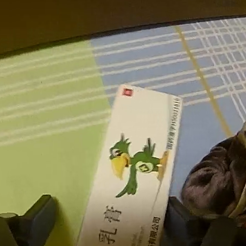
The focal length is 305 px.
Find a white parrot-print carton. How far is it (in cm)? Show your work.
Pixel: (138, 179)
Opposite edges: (93, 183), (167, 200)
Size in pixels = √((167 − 93)² + (200 − 183)²) = 76 px
True size ≈ 4.0 cm
Distance = focal length × true size ÷ size in pixels = 305 × 4.0 ÷ 76 = 16.1 cm
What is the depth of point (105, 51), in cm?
21.8
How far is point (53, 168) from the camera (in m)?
0.180
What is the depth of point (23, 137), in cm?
18.7
